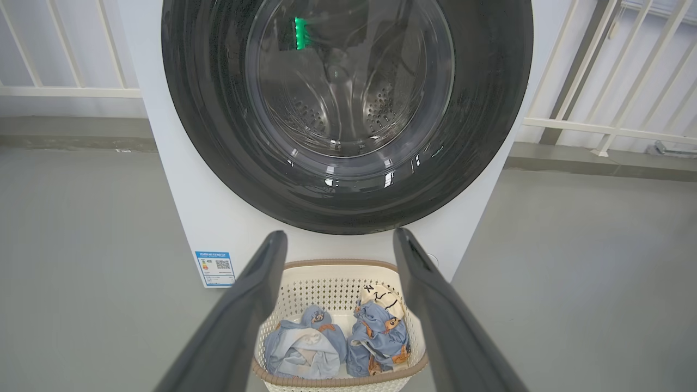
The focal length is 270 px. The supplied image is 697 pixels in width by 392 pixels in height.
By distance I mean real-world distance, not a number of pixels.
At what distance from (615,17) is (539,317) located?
4.200 feet

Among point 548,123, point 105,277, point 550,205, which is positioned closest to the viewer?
point 105,277

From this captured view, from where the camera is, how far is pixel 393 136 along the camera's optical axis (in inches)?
18.01

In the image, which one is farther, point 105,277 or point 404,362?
point 105,277

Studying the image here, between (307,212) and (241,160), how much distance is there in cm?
13.0

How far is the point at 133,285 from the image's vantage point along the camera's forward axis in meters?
0.581

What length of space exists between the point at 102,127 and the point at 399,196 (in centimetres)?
141.8

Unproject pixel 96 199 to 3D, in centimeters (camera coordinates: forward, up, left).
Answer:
(83.2, -2.2, 81.1)

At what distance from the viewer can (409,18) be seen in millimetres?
351

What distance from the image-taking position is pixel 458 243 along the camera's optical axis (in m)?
0.559

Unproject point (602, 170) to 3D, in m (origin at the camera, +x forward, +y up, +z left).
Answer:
(1.233, 0.108, -1.207)

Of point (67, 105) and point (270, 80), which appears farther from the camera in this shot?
point (67, 105)

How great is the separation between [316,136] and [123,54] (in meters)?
1.110

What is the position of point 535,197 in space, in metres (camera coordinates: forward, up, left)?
(1.070, -0.022, -0.753)

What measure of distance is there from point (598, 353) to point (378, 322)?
1.592 ft

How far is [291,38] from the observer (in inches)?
14.18

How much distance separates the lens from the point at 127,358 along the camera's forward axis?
0.454 metres

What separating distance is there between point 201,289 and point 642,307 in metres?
1.064

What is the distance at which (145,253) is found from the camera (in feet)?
2.173

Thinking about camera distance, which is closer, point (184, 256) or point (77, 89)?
point (184, 256)

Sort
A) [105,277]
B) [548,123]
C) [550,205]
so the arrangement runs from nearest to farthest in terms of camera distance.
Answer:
1. [105,277]
2. [550,205]
3. [548,123]

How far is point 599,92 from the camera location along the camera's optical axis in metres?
1.202

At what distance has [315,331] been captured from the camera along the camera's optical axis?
1.500 feet
